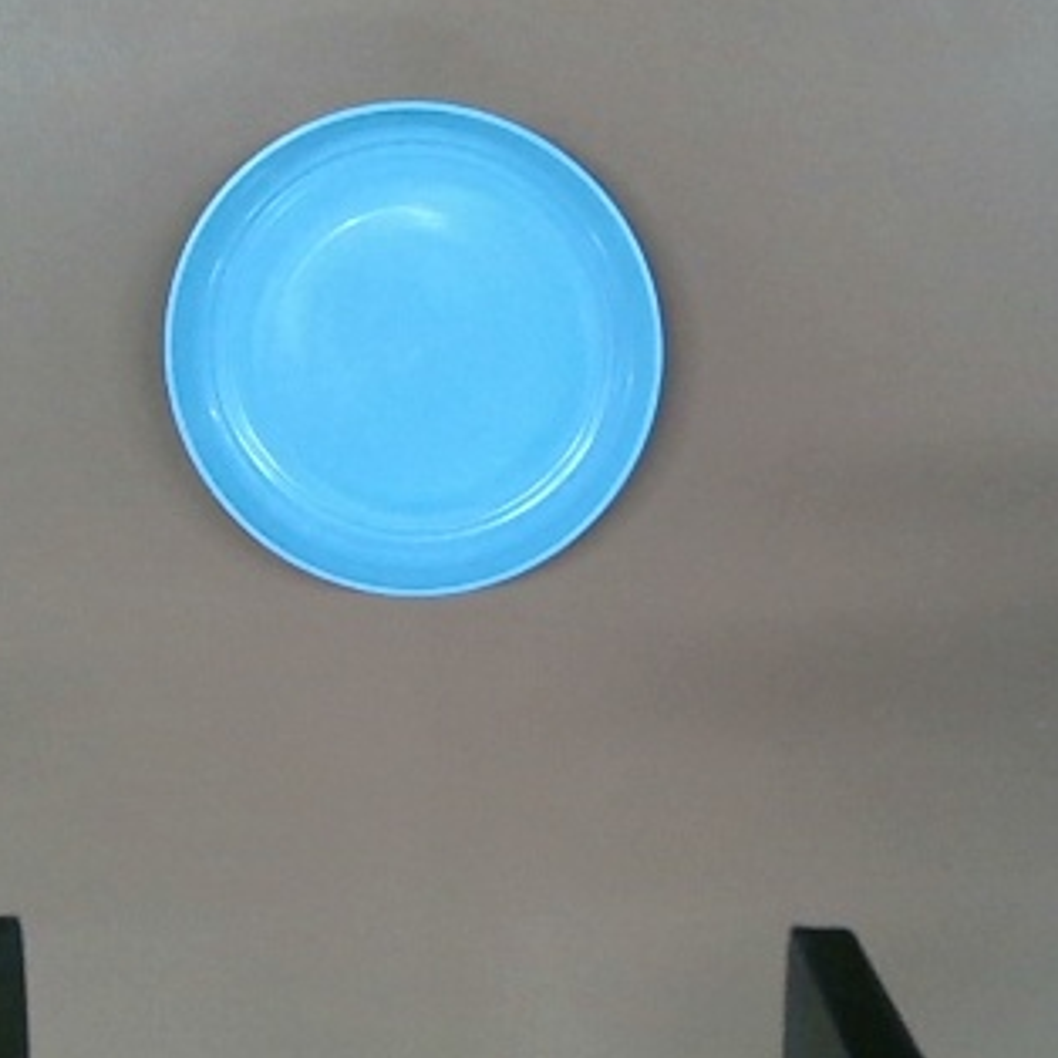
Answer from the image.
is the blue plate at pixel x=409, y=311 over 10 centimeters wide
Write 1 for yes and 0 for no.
1
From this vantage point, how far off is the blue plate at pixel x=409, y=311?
~21.1 inches
